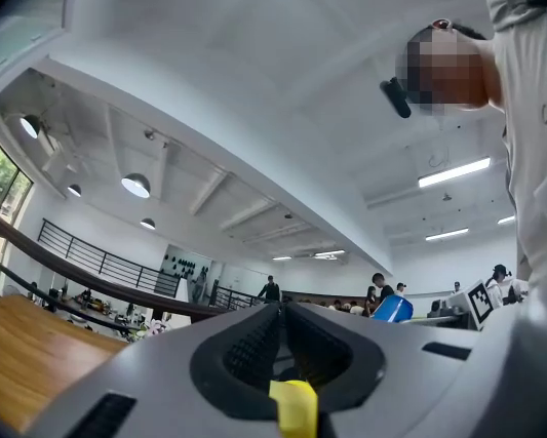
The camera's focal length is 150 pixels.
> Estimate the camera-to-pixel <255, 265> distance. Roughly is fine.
~7.2 metres
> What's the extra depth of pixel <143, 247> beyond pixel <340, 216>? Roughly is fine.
~2.5 metres
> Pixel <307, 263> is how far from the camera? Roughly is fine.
~6.8 metres
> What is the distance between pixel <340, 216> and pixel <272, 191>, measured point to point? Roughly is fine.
~1.3 metres
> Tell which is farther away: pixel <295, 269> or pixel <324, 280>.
pixel <295, 269>
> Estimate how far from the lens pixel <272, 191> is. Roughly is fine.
~1.6 metres
